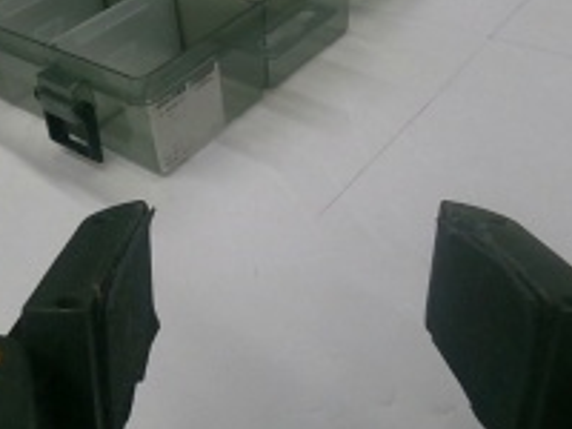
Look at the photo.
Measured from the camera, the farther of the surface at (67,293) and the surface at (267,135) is the surface at (267,135).
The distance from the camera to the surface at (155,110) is 20.4cm.
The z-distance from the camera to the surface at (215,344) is 17.3cm.
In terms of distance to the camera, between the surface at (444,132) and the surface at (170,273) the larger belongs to the surface at (444,132).
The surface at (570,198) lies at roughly 20.9cm from the camera.
